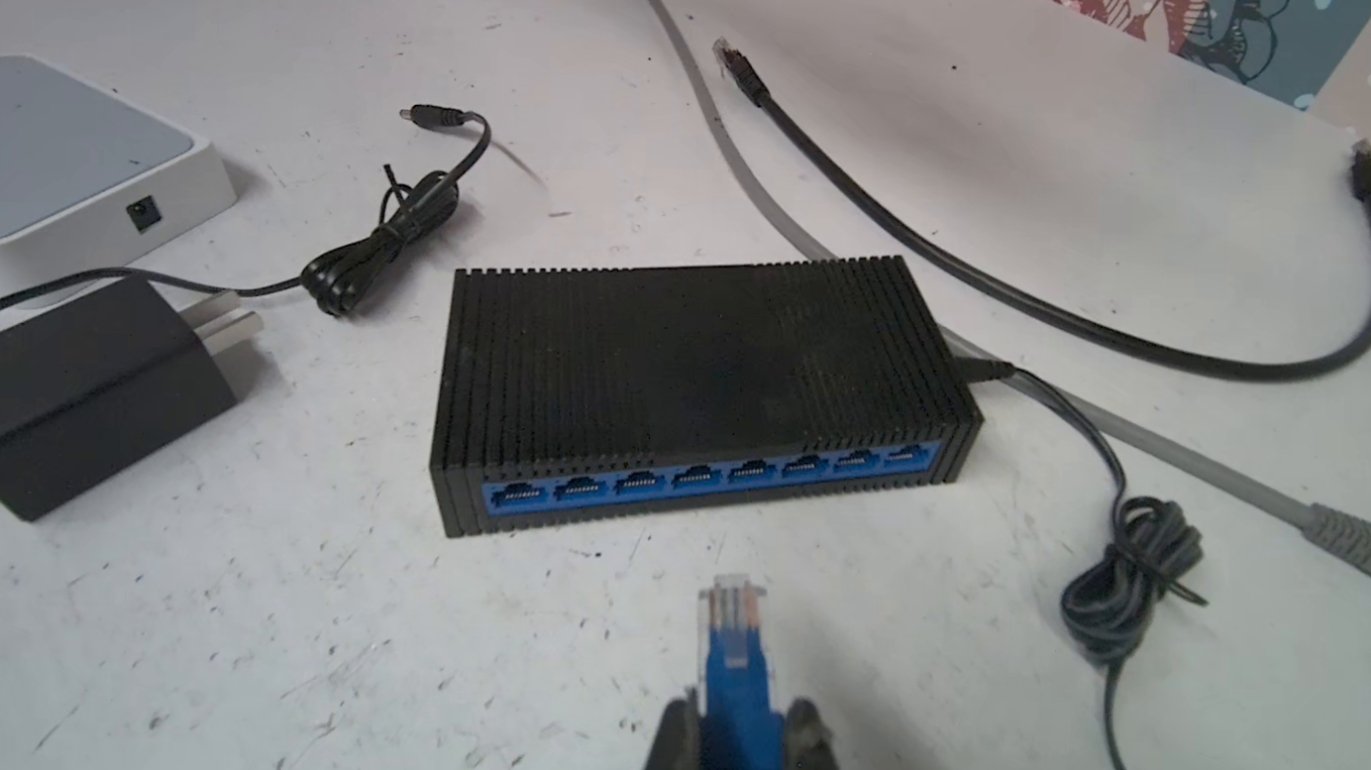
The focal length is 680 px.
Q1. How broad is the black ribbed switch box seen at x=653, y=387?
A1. 6.7 centimetres

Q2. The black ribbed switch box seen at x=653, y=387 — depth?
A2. 17.8 centimetres

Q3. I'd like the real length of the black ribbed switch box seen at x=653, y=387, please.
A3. 13.8 centimetres

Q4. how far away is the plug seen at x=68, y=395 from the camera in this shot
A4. 15.7 centimetres

